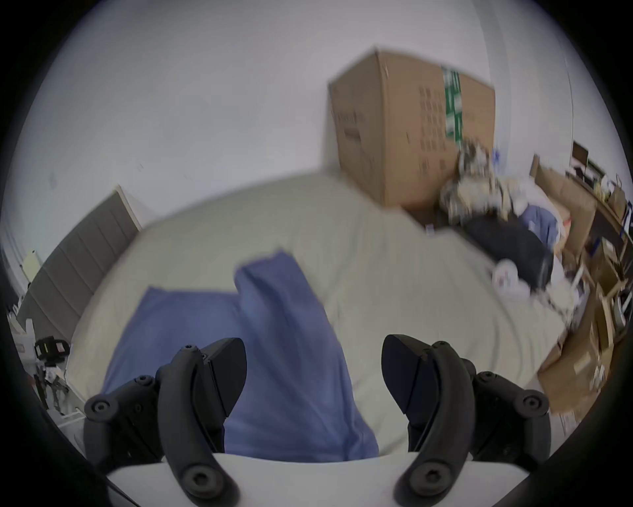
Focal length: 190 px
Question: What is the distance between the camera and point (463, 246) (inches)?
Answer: Point (463, 246) appears at a camera distance of 16.1 in.

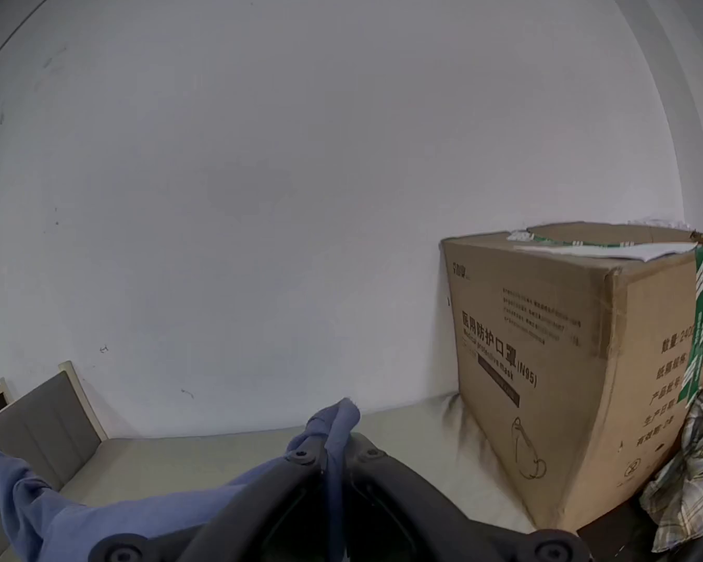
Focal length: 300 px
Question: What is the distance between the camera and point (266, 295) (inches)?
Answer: Point (266, 295) appears at a camera distance of 33.0 in.

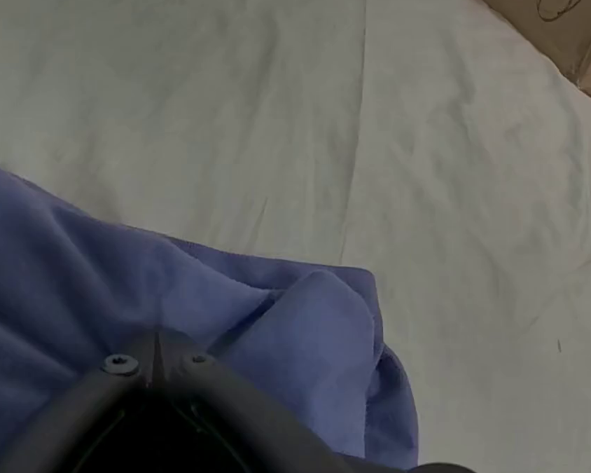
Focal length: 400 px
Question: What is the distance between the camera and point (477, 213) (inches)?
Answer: Point (477, 213) appears at a camera distance of 8.8 in.

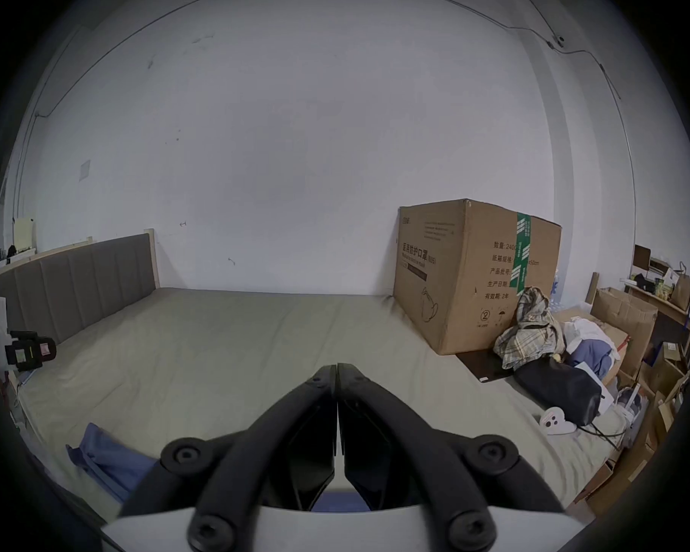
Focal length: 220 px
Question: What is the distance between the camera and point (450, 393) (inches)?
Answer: Point (450, 393) appears at a camera distance of 18.3 in.

